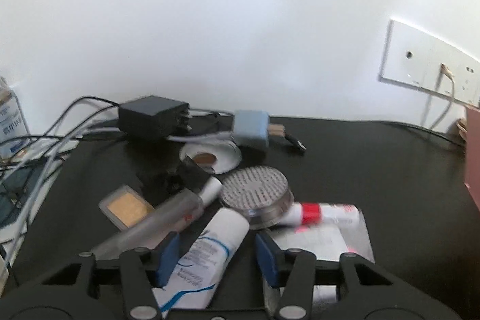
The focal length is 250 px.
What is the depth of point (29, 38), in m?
0.244
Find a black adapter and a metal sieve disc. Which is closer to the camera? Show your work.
Black adapter: pixel (149, 116), depth ≈ 23.2 cm
Metal sieve disc: pixel (257, 191), depth ≈ 17.4 cm
Comparison: 17.4 < 23.2
Closer to the camera: metal sieve disc
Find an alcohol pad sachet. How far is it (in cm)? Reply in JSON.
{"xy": [320, 242], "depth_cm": 15.6}
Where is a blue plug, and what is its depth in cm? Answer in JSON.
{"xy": [252, 128], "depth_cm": 23.0}
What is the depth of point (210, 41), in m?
0.274
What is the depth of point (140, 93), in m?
0.314
